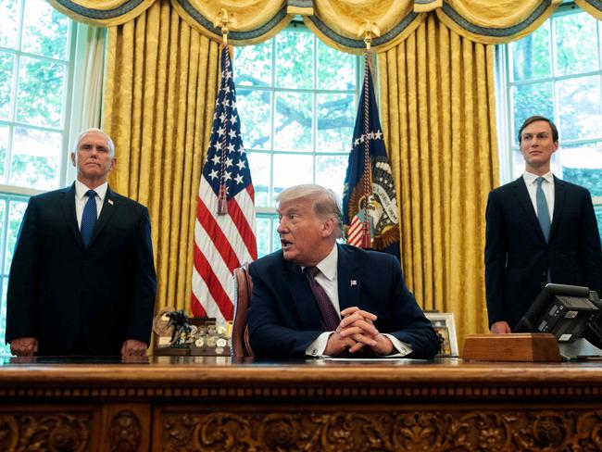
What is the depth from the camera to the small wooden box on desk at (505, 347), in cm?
155.7
